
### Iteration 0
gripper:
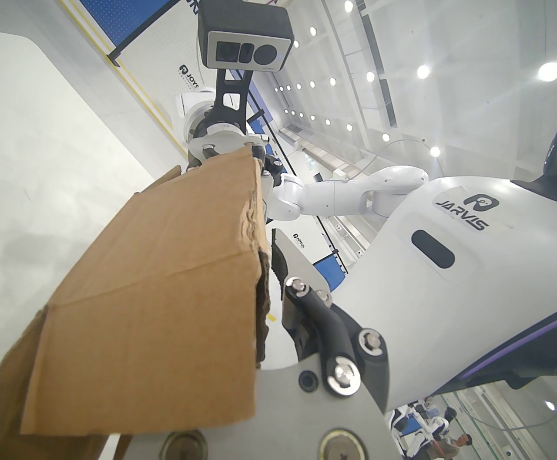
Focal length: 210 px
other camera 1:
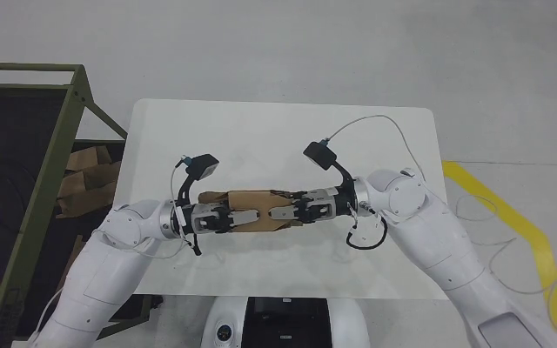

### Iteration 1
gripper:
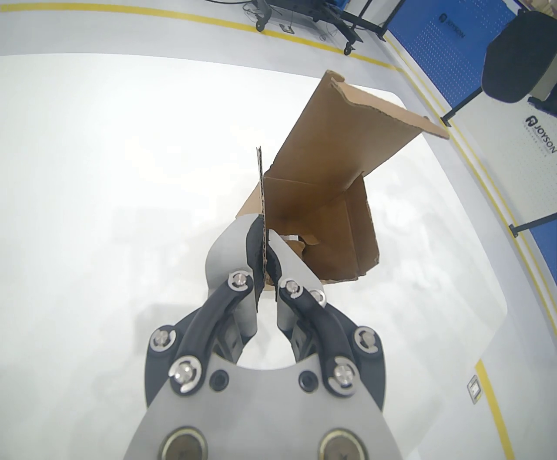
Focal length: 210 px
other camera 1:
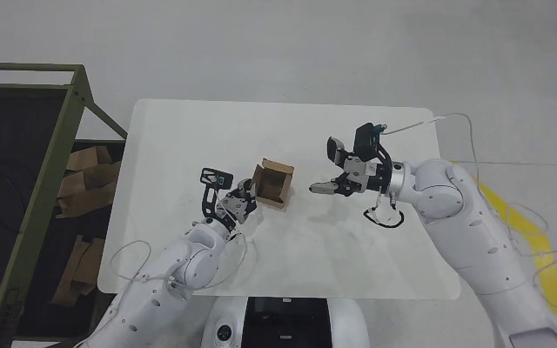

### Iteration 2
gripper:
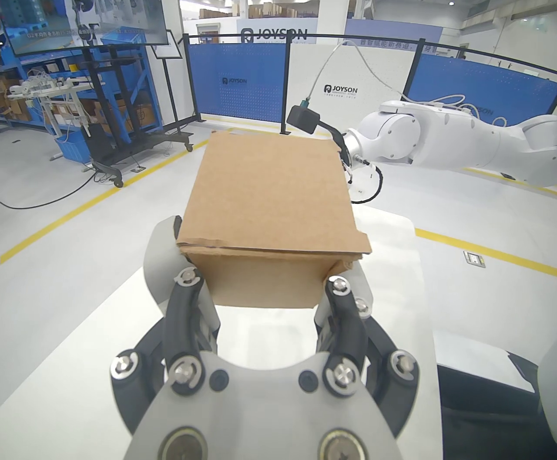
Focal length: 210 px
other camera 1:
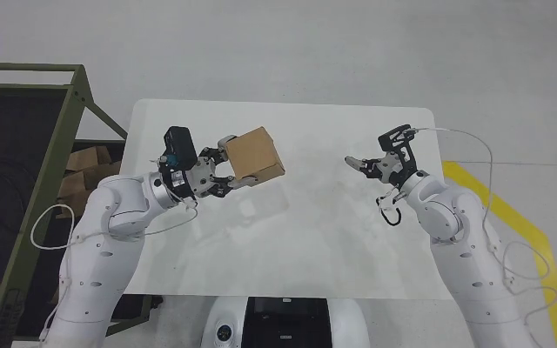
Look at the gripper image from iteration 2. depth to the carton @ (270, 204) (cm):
10.0
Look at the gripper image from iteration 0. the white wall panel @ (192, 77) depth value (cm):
233.5
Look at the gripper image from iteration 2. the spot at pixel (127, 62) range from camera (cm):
173.9
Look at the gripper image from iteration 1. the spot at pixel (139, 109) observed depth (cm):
23.8
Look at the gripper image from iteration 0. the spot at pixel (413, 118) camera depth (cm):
437.0
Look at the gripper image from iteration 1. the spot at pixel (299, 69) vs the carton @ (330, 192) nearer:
carton @ (330, 192)
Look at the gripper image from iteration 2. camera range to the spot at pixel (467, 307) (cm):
104.1
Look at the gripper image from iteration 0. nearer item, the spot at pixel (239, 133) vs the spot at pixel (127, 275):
spot at pixel (127, 275)
